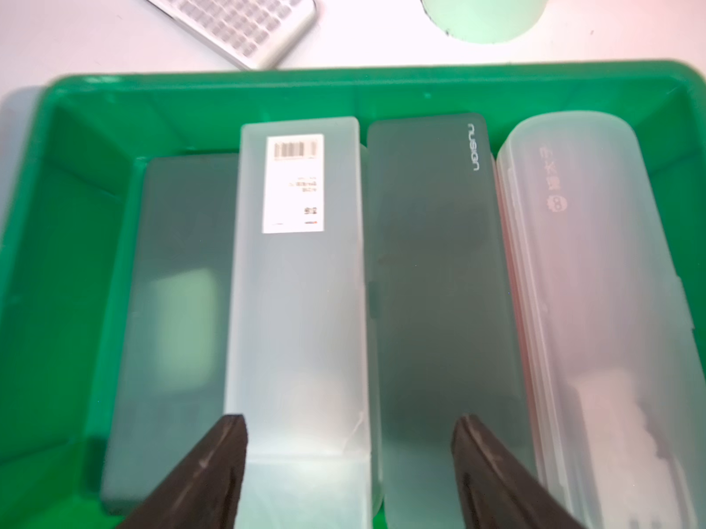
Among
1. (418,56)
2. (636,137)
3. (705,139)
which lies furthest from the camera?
(418,56)

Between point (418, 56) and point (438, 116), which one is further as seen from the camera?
point (418, 56)

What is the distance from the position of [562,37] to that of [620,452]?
0.29 metres

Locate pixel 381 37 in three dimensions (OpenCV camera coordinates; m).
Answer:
(0.025, -0.183, 0.255)

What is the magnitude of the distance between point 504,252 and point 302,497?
15.8 centimetres

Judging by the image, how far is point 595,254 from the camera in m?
0.16

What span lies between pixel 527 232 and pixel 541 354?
0.208ft

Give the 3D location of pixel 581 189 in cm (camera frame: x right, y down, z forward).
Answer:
(13.5, -4.1, 17.3)

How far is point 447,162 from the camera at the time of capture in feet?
0.58

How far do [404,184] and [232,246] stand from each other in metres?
0.11

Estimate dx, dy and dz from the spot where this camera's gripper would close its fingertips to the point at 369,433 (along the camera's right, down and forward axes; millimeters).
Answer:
(6, 29, 55)

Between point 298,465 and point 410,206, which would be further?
point 410,206

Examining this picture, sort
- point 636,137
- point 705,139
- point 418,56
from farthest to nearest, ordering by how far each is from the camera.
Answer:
1. point 418,56
2. point 636,137
3. point 705,139

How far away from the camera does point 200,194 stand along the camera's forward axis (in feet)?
0.65

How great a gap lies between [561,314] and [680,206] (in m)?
0.09

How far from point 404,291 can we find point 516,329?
6.0 centimetres

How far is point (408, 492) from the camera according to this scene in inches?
5.53

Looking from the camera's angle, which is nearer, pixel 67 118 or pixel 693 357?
pixel 693 357

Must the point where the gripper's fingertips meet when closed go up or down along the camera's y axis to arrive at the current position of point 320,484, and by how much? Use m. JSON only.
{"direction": "down", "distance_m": 0.049}

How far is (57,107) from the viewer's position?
0.18 m

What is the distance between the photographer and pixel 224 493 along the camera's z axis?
0.08 metres

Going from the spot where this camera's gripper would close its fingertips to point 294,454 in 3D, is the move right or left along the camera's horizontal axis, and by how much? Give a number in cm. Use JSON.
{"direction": "left", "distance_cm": 3.2}

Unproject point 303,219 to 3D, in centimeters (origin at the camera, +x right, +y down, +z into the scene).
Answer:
(-2.9, -2.5, 17.7)

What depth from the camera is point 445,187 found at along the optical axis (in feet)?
0.57

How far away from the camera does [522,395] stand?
5.68 inches

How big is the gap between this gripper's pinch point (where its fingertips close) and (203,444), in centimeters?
4.6

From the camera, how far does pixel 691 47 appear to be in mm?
242
